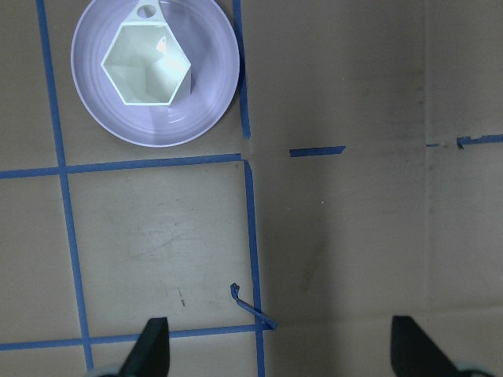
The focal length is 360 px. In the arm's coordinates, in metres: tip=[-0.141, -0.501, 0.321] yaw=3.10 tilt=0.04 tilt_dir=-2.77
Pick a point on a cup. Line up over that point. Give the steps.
Cup: at (147, 64)
Going straight down, the gripper lands at: (254, 209)
Offset right in the picture ≈ -0.129 m
Offset up in the picture ≈ 0.187 m
Picture right, in the arm's axes = (cos(yaw), sin(yaw)) = (cos(3.10), sin(3.10)) = (-0.999, 0.042)
Picture up, in the arm's axes = (-sin(yaw), cos(yaw)) = (-0.042, -0.999)
Move = offset right × picture right + offset up × picture up = -0.129 × (-0.999, 0.042) + 0.187 × (-0.042, -0.999) = (0.121, -0.192) m
New position = tip + move = (-0.141, -0.501) + (0.121, -0.192) = (-0.020, -0.693) m
Distance to move = √(0.121² + (-0.192)²) = 0.227 m
Already lined up (within 0.02 m)? 0.227 ≥ 0.02, so no
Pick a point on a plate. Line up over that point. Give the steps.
Plate: at (206, 103)
Going straight down, the gripper lands at: (254, 209)
Offset right in the picture ≈ -0.059 m
Offset up in the picture ≈ 0.140 m
Picture right, in the arm's axes = (cos(yaw), sin(yaw)) = (cos(3.10), sin(3.10)) = (-0.999, 0.042)
Picture up, in the arm's axes = (-sin(yaw), cos(yaw)) = (-0.042, -0.999)
Move = offset right × picture right + offset up × picture up = -0.059 × (-0.999, 0.042) + 0.140 × (-0.042, -0.999) = (0.053, -0.142) m
New position = tip + move = (-0.141, -0.501) + (0.053, -0.142) = (-0.088, -0.643) m
Distance to move = √(0.053² + (-0.142)²) = 0.152 m
Already lined up (within 0.02 m)? 0.152 ≥ 0.02, so no
